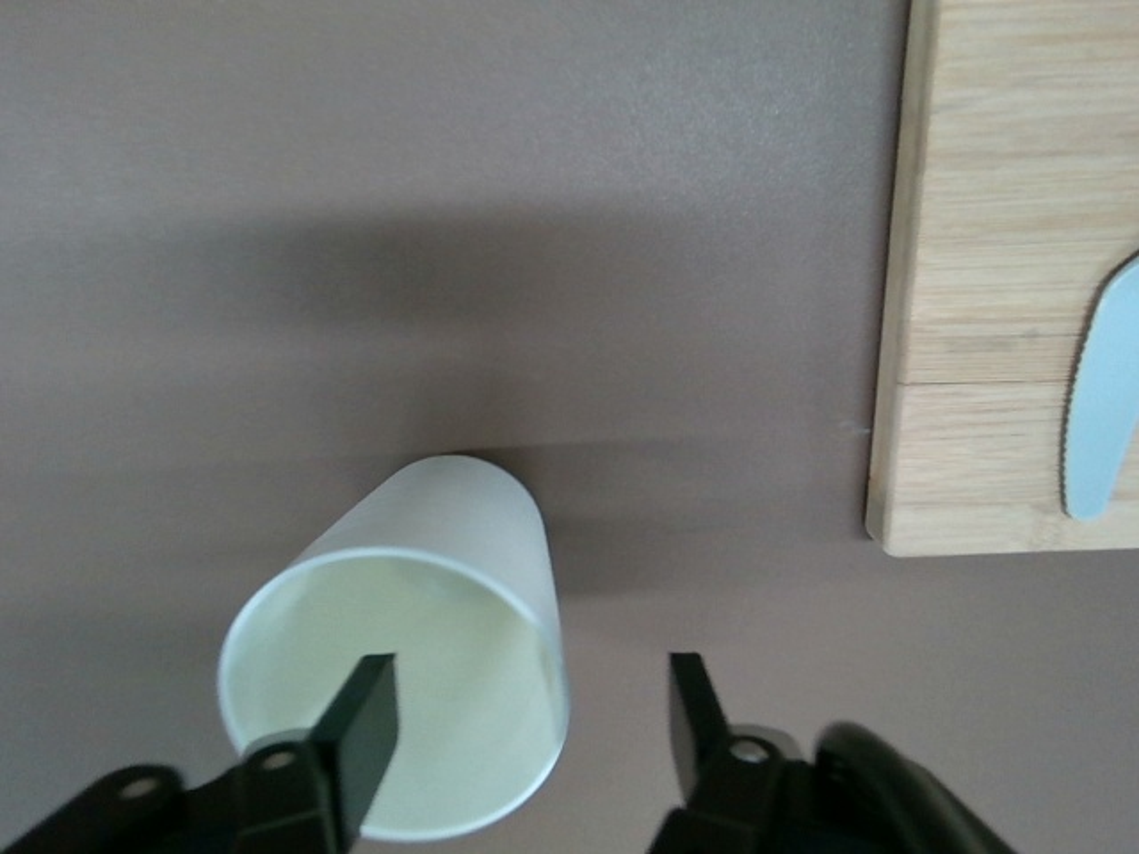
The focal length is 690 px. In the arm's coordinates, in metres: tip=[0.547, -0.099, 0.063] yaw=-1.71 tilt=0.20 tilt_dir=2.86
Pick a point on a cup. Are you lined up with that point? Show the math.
Cup: pixel (472, 630)
Spot straight below the gripper: (529, 669)
Error right in the image ≈ -0.020 m
Error up in the image ≈ -0.013 m, after correcting for the viewing angle (in raw pixels, the point is above the landing spot)
Image right, in the arm's axes = (cos(yaw), sin(yaw)) = (cos(-1.71), sin(-1.71)) = (-0.139, -0.990)
Image up, in the arm's axes = (-sin(yaw), cos(yaw)) = (0.990, -0.139)
Move = error right · image right + error up · image up = -0.020 · (-0.139, -0.990) + (-0.013) · (0.990, -0.139) = (-0.010, 0.022) m
Goal = tip + move = (0.547, -0.099) + (-0.010, 0.022) = (0.537, -0.077) m
Distance to move = √((-0.010)² + 0.022²) = 0.024 m
Lined up (within 0.02 m)? 0.024 ≥ 0.02, so no
